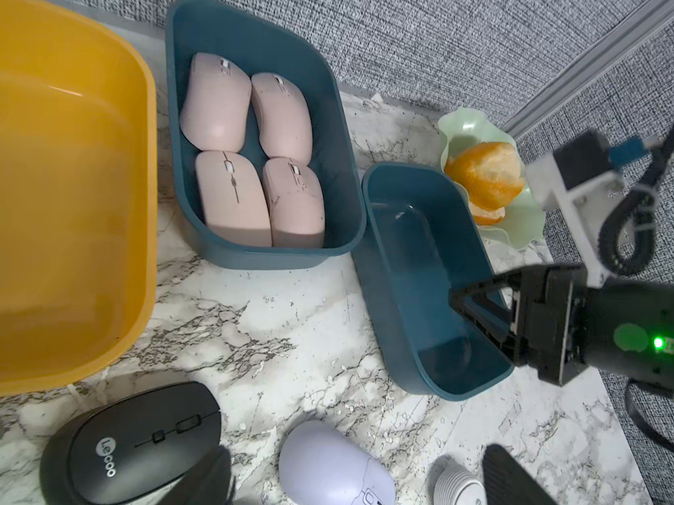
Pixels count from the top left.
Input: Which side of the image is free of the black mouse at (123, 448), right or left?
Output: Right.
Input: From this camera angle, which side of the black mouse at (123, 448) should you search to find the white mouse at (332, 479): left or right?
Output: Right.
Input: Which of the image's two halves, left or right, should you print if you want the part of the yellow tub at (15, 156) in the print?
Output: Left.
